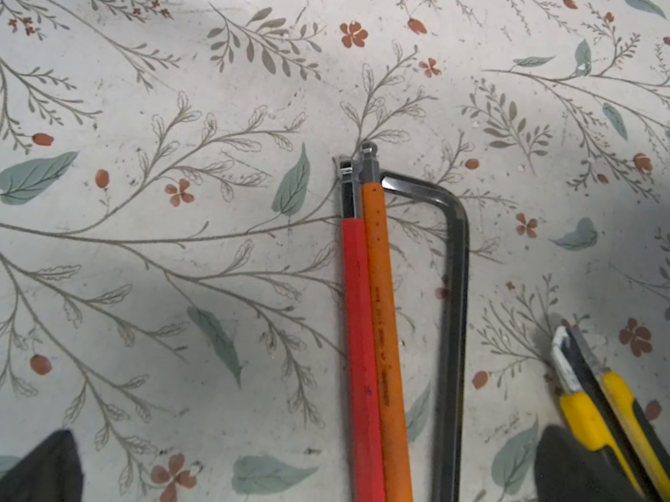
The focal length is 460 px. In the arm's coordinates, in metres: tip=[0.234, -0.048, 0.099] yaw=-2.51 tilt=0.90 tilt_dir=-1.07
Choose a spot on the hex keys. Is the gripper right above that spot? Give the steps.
Hex keys: pixel (384, 350)
Going straight down, the gripper lands at: (261, 439)
Gap right in the image ≈ 0.048 m
Gap up in the image ≈ 0.030 m
Image right, in the arm's axes = (cos(yaw), sin(yaw)) = (cos(-2.51), sin(-2.51)) = (-0.807, -0.590)
Image up, in the arm's axes = (-sin(yaw), cos(yaw)) = (0.590, -0.807)
Move = gap right * image right + gap up * image up = 0.048 * (-0.807, -0.590) + 0.030 * (0.590, -0.807) = (-0.021, -0.053) m
New position = tip + move = (0.234, -0.048) + (-0.021, -0.053) = (0.213, -0.101) m
Length of the move = sqrt((-0.021)^2 + (-0.053)^2) = 0.057 m
Lined up (within 0.02 m)? 0.057 >= 0.02, so no
